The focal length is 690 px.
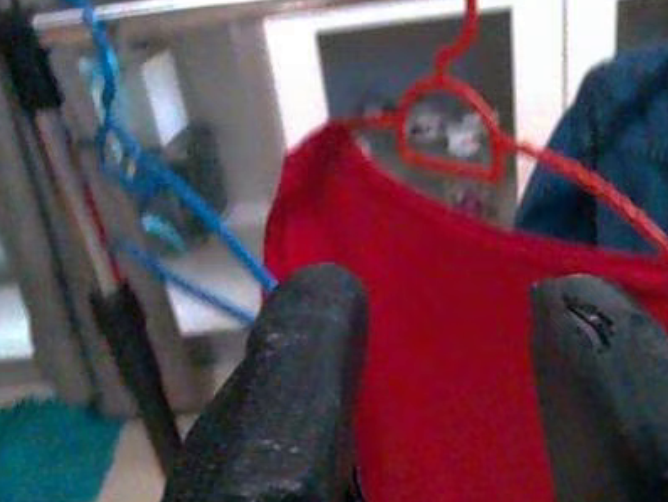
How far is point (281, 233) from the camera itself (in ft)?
1.63

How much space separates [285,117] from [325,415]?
0.81 meters

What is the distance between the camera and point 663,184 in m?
0.41

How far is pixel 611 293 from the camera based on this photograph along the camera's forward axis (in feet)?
0.27

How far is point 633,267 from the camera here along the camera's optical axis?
30.1cm

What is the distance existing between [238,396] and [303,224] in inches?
16.45

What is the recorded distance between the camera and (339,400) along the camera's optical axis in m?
0.07

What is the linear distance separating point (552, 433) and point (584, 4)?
0.80 metres

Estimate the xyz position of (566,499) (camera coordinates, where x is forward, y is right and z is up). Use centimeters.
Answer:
(8.2, 2.9, -3.1)

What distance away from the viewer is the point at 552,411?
8.7 cm

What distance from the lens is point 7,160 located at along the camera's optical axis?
3.709ft

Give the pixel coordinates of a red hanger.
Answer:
[455,125]

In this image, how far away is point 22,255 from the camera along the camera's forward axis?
1.21m

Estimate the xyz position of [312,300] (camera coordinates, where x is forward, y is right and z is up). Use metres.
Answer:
(0.085, -0.003, -0.006)

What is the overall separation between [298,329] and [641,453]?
0.04 metres
